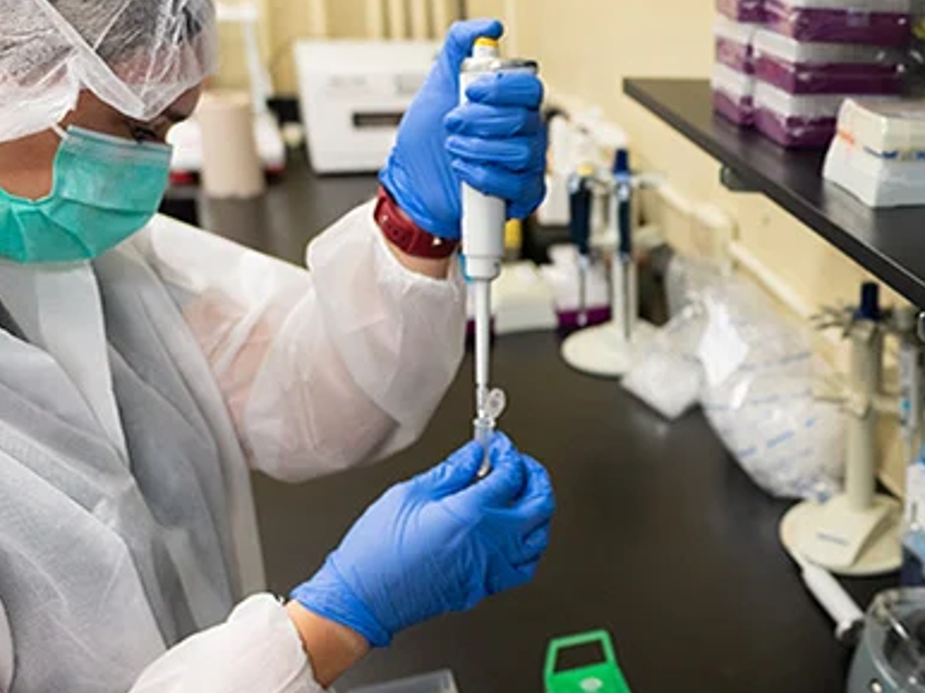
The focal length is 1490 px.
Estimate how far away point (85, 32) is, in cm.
82.5
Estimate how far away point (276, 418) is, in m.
1.10
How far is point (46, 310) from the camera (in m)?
0.90
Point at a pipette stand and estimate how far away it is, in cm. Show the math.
Location: (859, 502)
Edge pixels: (839, 571), (871, 288)
Span in pixels = sqrt((871 - 839)**2 + (571 - 288)**2) = 285 px
Actual span ~ 25.3 cm
Distance from the camera = focal length * actual span / span in pixels = 1490 * 25.3 / 285 = 132.3 cm
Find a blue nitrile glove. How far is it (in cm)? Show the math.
Location: (437, 545)
Edge pixels: (315, 615), (549, 475)
Span in pixels = sqrt((549 - 315)**2 + (615 - 475)**2) = 273 px
Actual span ~ 16.3 cm
Distance from the camera = focal length * actual span / span in pixels = 1490 * 16.3 / 273 = 89.0 cm
